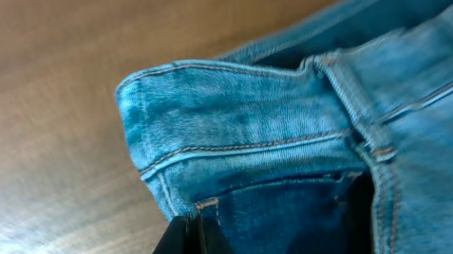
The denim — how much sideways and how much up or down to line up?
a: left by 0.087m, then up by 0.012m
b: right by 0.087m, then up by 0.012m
b

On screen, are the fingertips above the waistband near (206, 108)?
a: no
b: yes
a

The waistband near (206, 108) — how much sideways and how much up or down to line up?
Right by 0.008m, then up by 0.005m

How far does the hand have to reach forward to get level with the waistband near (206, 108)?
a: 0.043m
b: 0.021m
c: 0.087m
c

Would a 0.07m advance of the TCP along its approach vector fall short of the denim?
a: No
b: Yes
b

